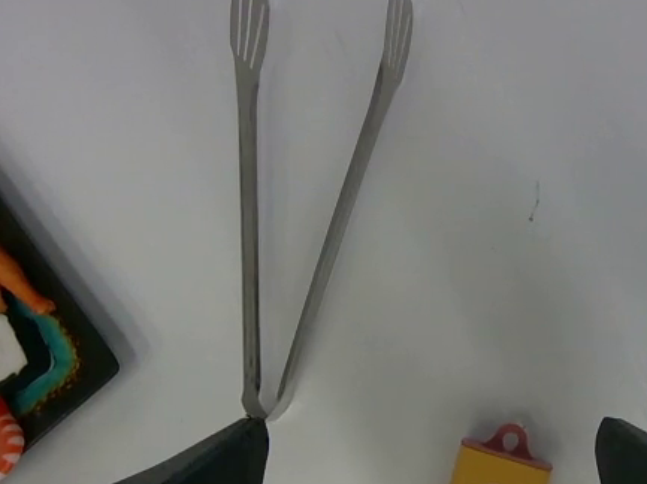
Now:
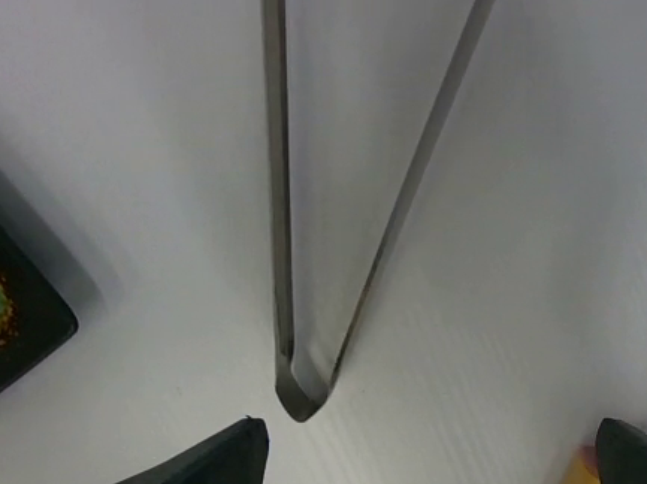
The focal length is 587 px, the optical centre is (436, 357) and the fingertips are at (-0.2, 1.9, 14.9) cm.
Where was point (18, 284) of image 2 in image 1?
[85, 345]
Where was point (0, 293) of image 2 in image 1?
[73, 354]
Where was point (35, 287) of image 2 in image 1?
[95, 345]
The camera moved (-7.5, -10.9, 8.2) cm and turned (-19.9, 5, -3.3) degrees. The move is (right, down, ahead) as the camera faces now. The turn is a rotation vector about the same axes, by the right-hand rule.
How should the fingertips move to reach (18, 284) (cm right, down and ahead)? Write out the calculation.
Same point in image 1: (85, 345)
Lens distortion: small
Corrected for the turn = (85, 345) rotated by (19.9, -5, 3.3) degrees = (-14, 97)
Disparity in y = 97 - 284 = -187 px
Pixels from centre = 97 - 357 = -260 px
Depth = (focal length * move down - pixels from centre * move ahead) / disparity = (587 * (-10.9) - (-260) * 8.2) / (-187) = (-6398.3 - (-2132)) / (-187) = -4266.3 / (-187) = 22.8 cm
Right of the camera: about -16.5 cm
Down from the camera: about -2.9 cm
Offset = (right, down, depth) - fingertips = (-16.5, -2.9, 22.8) - (-0.2, 1.9, 14.9) = (-16.3, -4.8, 7.9) cm
Between the fingers? no
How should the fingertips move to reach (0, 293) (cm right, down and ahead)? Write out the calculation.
Same point in image 1: (73, 354)
Lens distortion: small
Corrected for the turn = (73, 354) rotated by (19.9, -5, 3.3) degrees = (-27, 107)
Disparity in y = 107 - 293 = -186 px
Pixels from centre = 107 - 357 = -250 px
Depth = (focal length * move down - pixels from centre * move ahead) / disparity = (587 * (-10.9) - (-250) * 8.2) / (-186) = (-6398.3 - (-2050)) / (-186) = -4348.3 / (-186) = 23.4 cm
Right of the camera: about -17.6 cm
Down from the camera: about -2.6 cm
Offset = (right, down, depth) - fingertips = (-17.6, -2.6, 23.4) - (-0.2, 1.9, 14.9) = (-17.4, -4.5, 8.5) cm
Between the fingers? no
